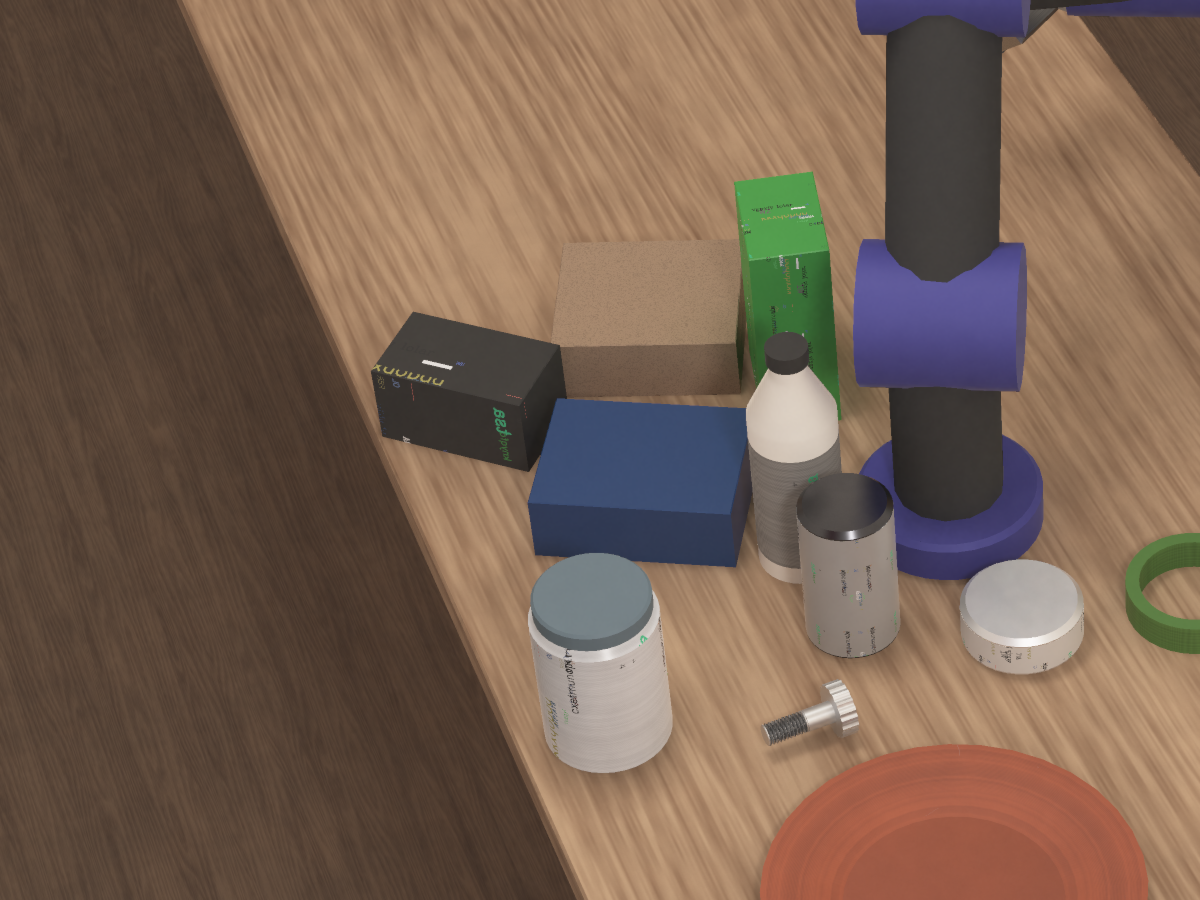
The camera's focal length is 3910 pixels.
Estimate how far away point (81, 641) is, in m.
3.727
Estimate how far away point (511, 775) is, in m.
3.547
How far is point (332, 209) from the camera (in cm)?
313.3
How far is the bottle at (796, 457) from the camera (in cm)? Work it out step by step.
Real span ≈ 6.2 cm
Endpoints: (750, 461), (840, 454)
Apparent span = sqrt((840 - 750)^2 + (461 - 454)^2) = 90 px
Depth = focal length * real span / apparent span = 3910 * 6.2 / 90 = 269.4 cm
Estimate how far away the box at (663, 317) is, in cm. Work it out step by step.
Real span ≈ 14.4 cm
Endpoints: (553, 320), (745, 316)
Apparent span = sqrt((745 - 553)^2 + (320 - 316)^2) = 192 px
Depth = focal length * real span / apparent span = 3910 * 14.4 / 192 = 293.2 cm
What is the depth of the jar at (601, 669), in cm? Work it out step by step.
Real span ≈ 15.1 cm
Endpoints: (585, 554), (616, 771)
Apparent span = sqrt((616 - 585)^2 + (771 - 554)^2) = 219 px
Depth = focal length * real span / apparent span = 3910 * 15.1 / 219 = 269.6 cm
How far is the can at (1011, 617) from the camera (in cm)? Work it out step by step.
Real span ≈ 8.4 cm
Endpoints: (960, 617), (1083, 617)
Apparent span = 1083 - 960 = 123 px
Depth = focal length * real span / apparent span = 3910 * 8.4 / 123 = 267.0 cm
